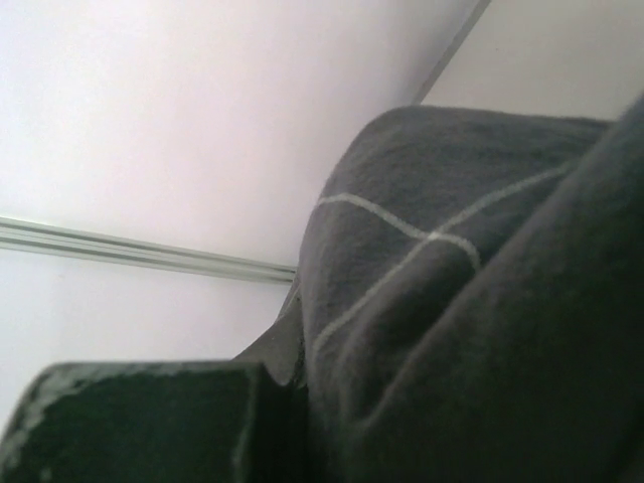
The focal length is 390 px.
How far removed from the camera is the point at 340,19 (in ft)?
1.862

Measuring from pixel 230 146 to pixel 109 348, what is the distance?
340 mm

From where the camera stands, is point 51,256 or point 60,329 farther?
point 51,256

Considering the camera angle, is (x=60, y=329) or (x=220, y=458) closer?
(x=220, y=458)

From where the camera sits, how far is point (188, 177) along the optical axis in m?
0.624

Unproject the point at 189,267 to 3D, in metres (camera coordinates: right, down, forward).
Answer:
(-0.244, 0.045, 0.706)

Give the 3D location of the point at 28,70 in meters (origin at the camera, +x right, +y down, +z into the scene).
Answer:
(-0.343, -0.199, 0.449)

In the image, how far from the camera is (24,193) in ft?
1.742

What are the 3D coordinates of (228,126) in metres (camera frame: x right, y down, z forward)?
(-0.147, -0.178, 0.598)

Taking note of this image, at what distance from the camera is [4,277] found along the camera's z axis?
1.641 feet

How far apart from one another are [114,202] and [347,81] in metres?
0.415

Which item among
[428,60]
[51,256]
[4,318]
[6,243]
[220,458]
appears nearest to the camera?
[220,458]

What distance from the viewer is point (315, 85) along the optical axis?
2.024ft

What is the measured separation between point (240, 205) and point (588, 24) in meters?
0.573

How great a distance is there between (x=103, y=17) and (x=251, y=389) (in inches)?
21.83

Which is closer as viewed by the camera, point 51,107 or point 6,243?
point 51,107

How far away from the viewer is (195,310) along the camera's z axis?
2.114 feet

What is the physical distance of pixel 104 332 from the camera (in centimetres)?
52.0

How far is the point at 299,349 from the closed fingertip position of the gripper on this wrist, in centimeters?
6.5

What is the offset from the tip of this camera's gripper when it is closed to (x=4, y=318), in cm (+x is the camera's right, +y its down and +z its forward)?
(-37.9, 7.2, 31.2)

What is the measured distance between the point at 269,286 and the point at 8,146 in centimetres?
47.8

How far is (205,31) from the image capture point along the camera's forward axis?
50.3 cm

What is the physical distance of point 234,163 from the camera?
645 mm

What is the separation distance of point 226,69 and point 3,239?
38.3cm

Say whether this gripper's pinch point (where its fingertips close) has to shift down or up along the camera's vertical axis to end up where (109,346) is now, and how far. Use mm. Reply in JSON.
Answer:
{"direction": "down", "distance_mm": 118}

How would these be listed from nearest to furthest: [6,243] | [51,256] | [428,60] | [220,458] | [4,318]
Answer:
[220,458], [4,318], [6,243], [51,256], [428,60]

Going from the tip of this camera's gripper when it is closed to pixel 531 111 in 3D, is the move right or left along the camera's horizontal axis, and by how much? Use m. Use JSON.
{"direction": "right", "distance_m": 0.287}
